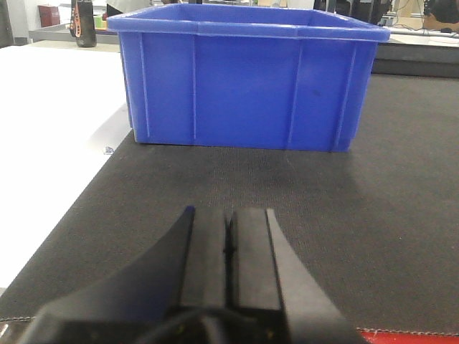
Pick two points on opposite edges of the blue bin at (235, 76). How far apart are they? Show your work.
Real size ≈ 32.1 cm
Edges: (124, 71), (367, 82)
Apparent size = √((367 - 124)² + (82 - 71)²) = 243 px
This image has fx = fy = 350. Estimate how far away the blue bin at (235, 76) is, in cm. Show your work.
Distance from the camera = focal length × real size / apparent size = 350 × 32.1 / 243 = 46.2 cm
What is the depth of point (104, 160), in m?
0.466
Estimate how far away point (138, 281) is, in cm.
7.8
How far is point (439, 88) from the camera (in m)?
0.908
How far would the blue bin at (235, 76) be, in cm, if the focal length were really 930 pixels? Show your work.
Distance from the camera = focal length × real size / apparent size = 930 × 32.1 / 243 = 122.9 cm
